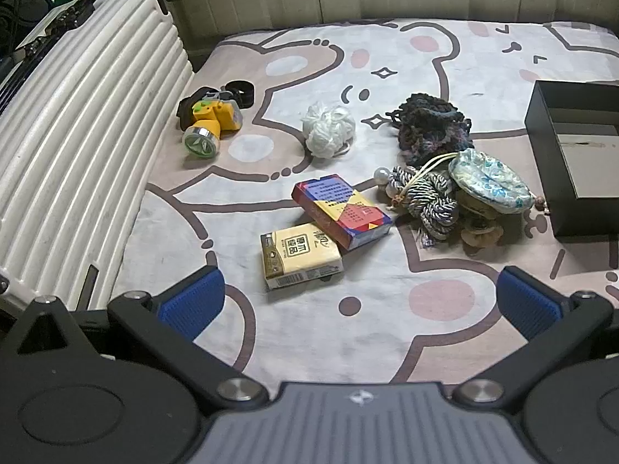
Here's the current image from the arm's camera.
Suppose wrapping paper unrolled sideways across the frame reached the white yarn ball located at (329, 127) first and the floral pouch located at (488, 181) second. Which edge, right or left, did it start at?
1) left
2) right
1
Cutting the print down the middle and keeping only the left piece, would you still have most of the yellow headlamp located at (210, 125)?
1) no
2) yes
2
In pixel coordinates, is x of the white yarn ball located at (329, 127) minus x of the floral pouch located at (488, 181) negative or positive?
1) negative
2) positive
1
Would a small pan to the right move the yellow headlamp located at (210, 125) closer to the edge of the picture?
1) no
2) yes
2
